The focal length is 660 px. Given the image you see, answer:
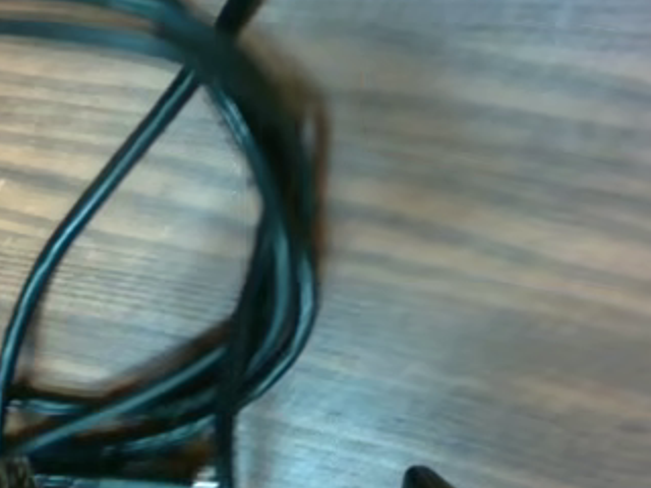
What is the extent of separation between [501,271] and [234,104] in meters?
0.064

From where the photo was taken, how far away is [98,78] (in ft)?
0.450

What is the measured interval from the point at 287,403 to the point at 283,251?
3.9 cm

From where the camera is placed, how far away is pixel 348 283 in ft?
0.478

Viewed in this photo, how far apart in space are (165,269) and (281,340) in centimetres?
3.1

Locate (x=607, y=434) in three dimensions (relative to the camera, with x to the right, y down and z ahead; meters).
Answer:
(0.059, 0.041, 0.151)

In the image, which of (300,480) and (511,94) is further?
(300,480)

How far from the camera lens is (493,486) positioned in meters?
0.156

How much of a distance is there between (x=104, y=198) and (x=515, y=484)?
0.370ft

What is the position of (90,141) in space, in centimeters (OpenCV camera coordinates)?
(-5.2, -2.3, 14.0)

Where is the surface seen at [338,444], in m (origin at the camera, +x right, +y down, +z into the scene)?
(0.003, 0.047, 0.156)

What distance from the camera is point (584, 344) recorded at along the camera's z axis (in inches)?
5.75

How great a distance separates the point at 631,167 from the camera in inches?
5.37

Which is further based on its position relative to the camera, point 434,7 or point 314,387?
point 314,387

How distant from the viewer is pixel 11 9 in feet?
0.440

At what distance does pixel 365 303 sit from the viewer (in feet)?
0.480

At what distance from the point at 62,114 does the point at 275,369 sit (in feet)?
0.243

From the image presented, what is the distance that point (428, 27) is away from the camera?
0.132 metres

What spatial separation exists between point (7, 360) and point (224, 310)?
0.057 meters

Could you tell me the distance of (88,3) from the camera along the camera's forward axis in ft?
0.436
